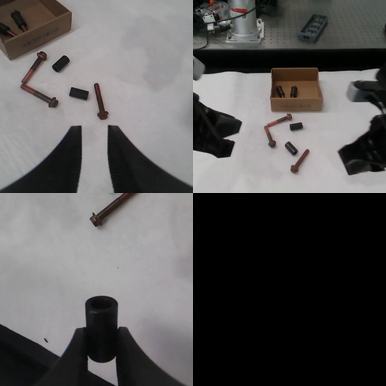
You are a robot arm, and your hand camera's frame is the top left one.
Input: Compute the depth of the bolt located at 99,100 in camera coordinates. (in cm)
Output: 37.2
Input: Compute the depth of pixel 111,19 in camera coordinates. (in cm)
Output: 49.5
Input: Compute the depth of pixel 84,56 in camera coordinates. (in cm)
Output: 42.8
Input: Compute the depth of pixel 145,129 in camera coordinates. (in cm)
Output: 37.5
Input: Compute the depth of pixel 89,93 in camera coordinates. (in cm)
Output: 38.9
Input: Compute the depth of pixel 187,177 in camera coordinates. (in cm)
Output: 34.8
